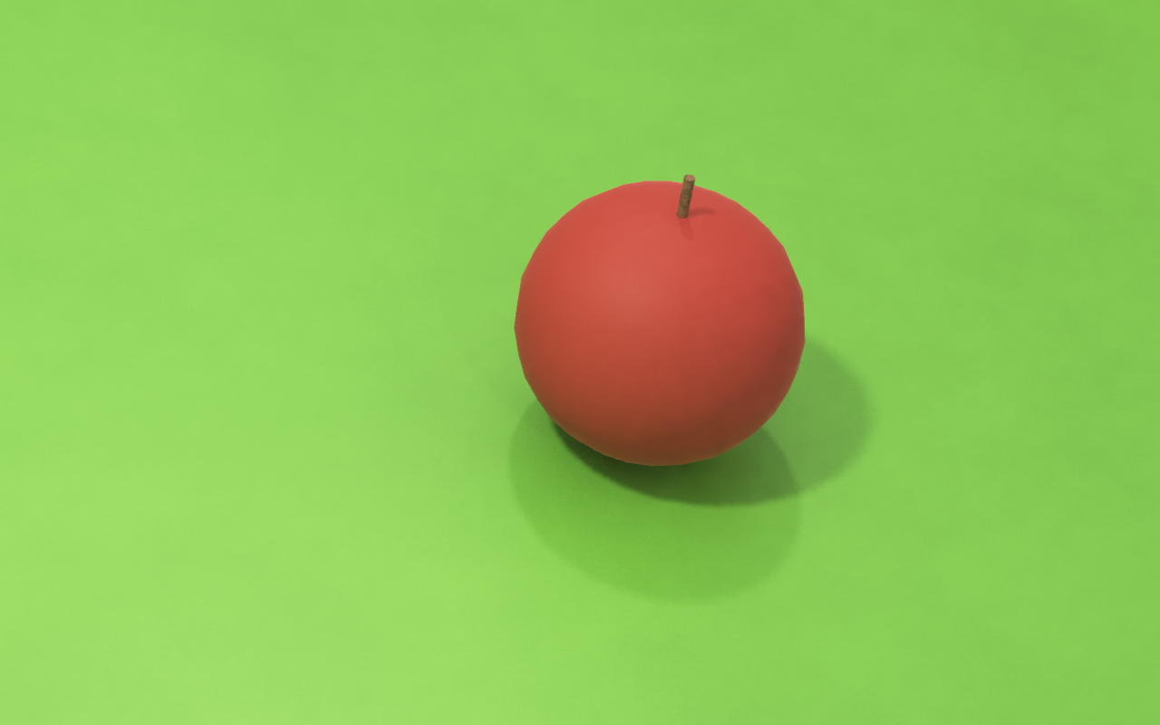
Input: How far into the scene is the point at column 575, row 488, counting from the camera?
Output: The depth of the point at column 575, row 488 is 57.0 cm.
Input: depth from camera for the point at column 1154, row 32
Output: Seen from the camera, the point at column 1154, row 32 lies at a depth of 77.2 cm.
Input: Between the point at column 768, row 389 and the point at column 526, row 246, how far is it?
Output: Measured point to point, the point at column 526, row 246 and the point at column 768, row 389 are 10.8 cm apart.
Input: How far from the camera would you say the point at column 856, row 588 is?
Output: The camera is separated from the point at column 856, row 588 by 55.7 cm.
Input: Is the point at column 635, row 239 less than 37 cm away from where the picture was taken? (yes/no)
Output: no
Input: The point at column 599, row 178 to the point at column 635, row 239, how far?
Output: Going straight from the point at column 599, row 178 to the point at column 635, row 239 covers 12.4 cm.
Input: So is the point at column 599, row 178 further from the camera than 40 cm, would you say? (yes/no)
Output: yes
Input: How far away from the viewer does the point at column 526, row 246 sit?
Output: From where the picture was taken, the point at column 526, row 246 is about 64.0 cm away.
